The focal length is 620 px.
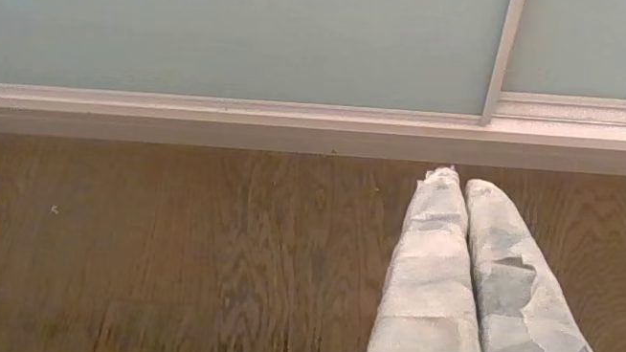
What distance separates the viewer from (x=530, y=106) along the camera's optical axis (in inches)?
28.56

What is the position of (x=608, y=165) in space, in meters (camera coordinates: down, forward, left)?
(-0.016, 0.788, -0.396)

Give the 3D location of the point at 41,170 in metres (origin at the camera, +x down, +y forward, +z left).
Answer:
(-0.004, 0.872, 0.351)

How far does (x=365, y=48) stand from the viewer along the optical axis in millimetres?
688

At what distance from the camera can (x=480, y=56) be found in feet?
2.187

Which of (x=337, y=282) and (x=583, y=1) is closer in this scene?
(x=583, y=1)

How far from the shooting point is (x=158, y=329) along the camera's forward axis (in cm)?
74.8

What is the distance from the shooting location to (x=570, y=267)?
0.747m

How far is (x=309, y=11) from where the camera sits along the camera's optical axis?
0.654 metres

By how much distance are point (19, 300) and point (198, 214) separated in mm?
230

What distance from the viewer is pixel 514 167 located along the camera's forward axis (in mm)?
818

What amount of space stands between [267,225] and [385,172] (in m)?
0.170

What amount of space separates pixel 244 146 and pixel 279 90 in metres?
0.116

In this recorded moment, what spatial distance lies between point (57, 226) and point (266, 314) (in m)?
0.293

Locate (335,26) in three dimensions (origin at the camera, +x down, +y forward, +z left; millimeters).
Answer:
(-156, 667, -26)

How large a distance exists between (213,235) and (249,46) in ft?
0.794

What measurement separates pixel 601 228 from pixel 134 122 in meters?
0.629

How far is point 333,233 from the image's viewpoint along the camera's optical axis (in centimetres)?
79.1

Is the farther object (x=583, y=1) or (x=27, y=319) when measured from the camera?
(x=27, y=319)

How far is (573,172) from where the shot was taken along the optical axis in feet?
2.657

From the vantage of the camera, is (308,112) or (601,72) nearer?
(601,72)
